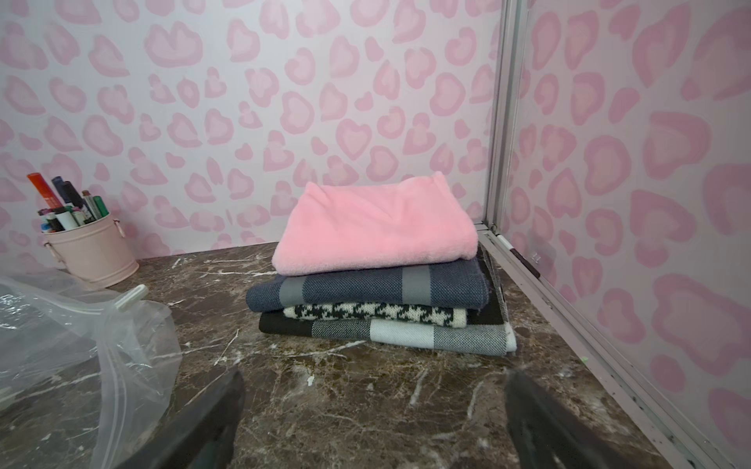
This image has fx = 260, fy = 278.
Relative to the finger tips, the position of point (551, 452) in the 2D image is lower.
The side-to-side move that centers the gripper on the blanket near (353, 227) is 2.6 centimetres to the left.
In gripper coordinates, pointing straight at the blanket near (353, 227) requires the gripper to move down.
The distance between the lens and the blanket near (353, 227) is 32.7 centimetres.
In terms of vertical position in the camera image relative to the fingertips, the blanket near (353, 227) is further up.
